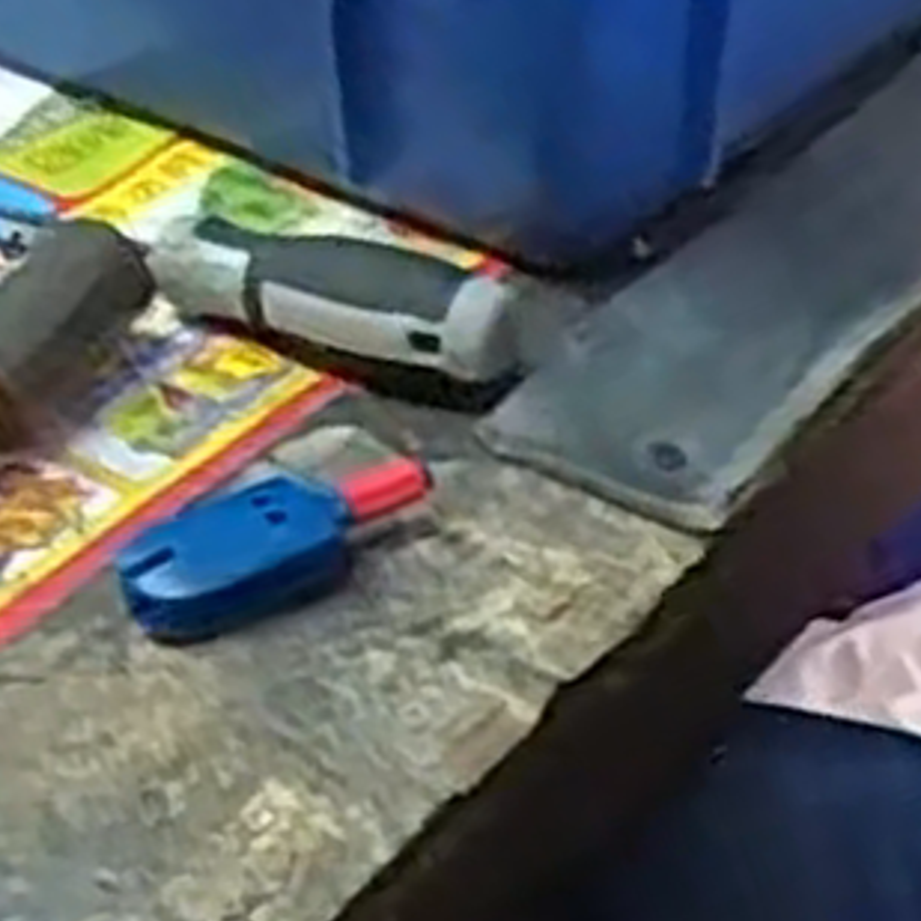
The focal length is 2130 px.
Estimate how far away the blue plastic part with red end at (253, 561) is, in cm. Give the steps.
Opposite edges: (123, 601), (432, 480)
True span ≈ 5.8 cm
Span in pixels = √((432 − 123)² + (601 − 480)²) = 332 px
Depth = focal length × true span / span in pixels = 2130 × 5.8 / 332 = 37.2 cm
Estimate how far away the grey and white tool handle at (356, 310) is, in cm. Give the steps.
Opposite edges: (150, 246), (515, 334)
True span ≈ 7.3 cm
Span in pixels = √((515 − 150)² + (334 − 246)²) = 375 px
Depth = focal length × true span / span in pixels = 2130 × 7.3 / 375 = 41.5 cm
